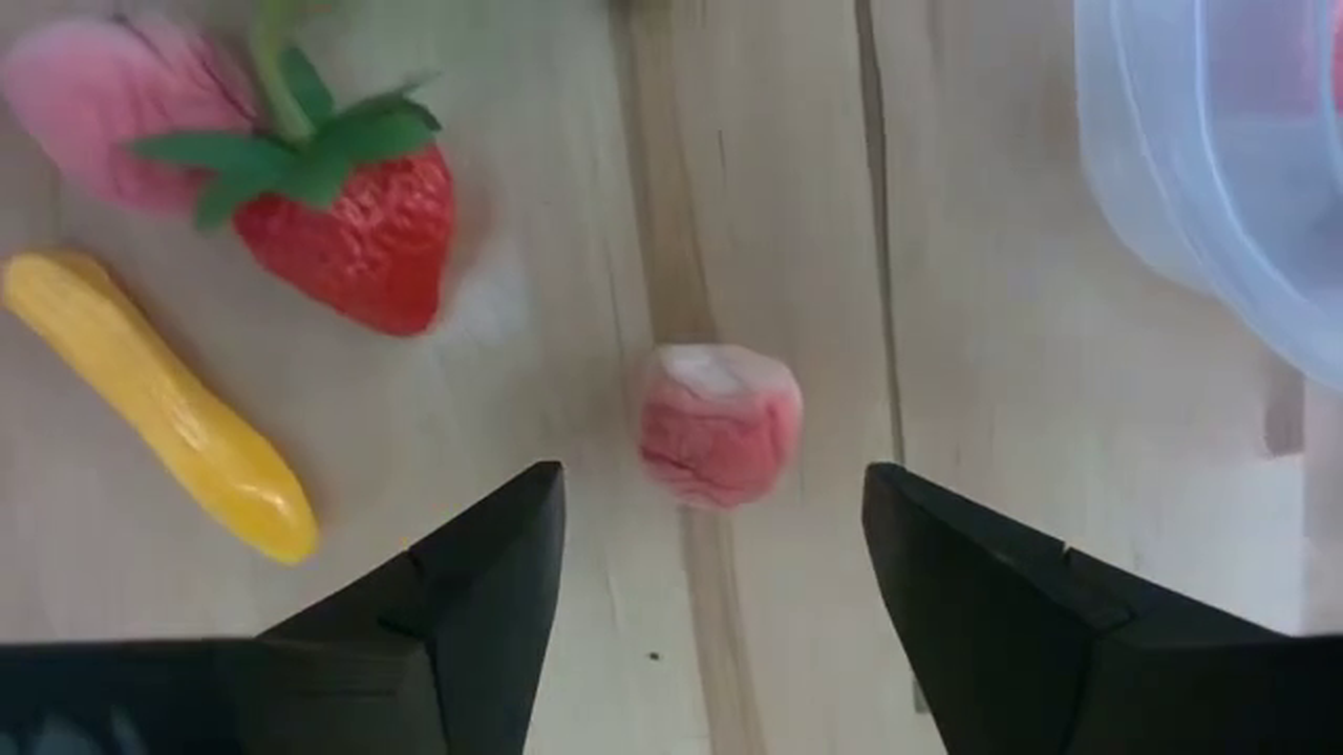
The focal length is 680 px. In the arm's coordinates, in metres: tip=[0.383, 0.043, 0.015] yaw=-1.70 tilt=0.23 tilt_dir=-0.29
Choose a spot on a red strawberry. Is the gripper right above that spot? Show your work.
Red strawberry: at (361, 252)
Spot straight below the gripper: (730, 487)
Error right in the picture ≈ -0.055 m
Error up in the picture ≈ 0.037 m
Picture right, in the arm's axes = (cos(yaw), sin(yaw)) = (cos(-1.70), sin(-1.70)) = (-0.129, -0.992)
Picture up, in the arm's axes = (-sin(yaw), cos(yaw)) = (0.992, -0.129)
Move = error right * picture right + error up * picture up = -0.055 * (-0.129, -0.992) + 0.037 * (0.992, -0.129) = (0.044, 0.050) m
Target = tip + move = (0.383, 0.043) + (0.044, 0.050) = (0.427, 0.093) m
Length of the move = sqrt(0.044^2 + 0.050^2) = 0.067 m
Lined up (within 0.02 m)? 0.067 >= 0.02, so no
